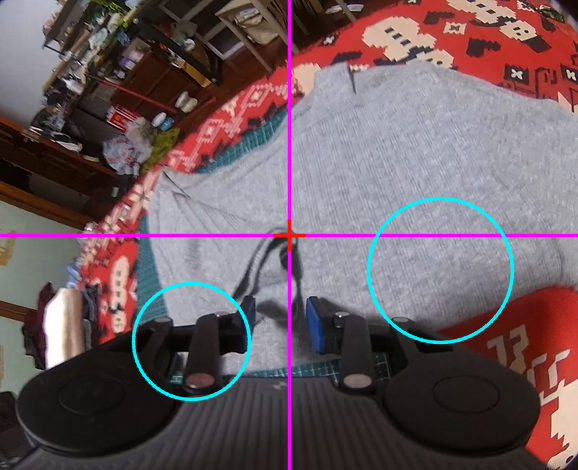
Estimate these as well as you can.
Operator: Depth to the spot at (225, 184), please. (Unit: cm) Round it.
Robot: 25 centimeters
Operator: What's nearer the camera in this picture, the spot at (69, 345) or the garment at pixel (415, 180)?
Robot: The garment at pixel (415, 180)
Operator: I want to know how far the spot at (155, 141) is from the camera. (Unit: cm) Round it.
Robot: 156 centimeters
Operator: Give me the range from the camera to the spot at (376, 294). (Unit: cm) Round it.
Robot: 15 centimeters
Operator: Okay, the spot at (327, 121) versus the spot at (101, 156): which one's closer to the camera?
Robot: The spot at (327, 121)
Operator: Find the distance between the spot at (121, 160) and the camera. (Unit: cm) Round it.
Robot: 177 centimeters
